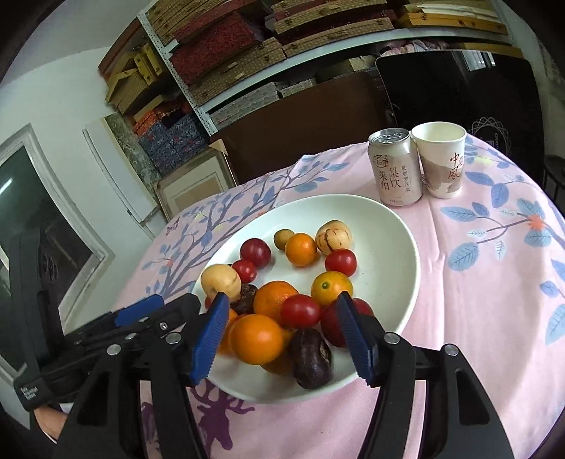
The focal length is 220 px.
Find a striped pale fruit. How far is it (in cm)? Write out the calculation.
Position in the image: (333, 237)
Opposite edges: (315, 241), (350, 232)
Apparent size = sqrt((350 - 315)^2 + (241 - 232)^2) = 36 px
True size: about 3.7 cm
Depth = focal length * true size / apparent size = 220 * 3.7 / 36 = 22.6 cm
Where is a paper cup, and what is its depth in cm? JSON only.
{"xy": [441, 162], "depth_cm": 18.5}
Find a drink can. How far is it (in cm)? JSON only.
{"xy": [396, 168], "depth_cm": 21.5}
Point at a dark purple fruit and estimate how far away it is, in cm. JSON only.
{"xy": [313, 358], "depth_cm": 12.3}
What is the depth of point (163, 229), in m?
0.620
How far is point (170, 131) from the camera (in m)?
1.139
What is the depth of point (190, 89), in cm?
87.6
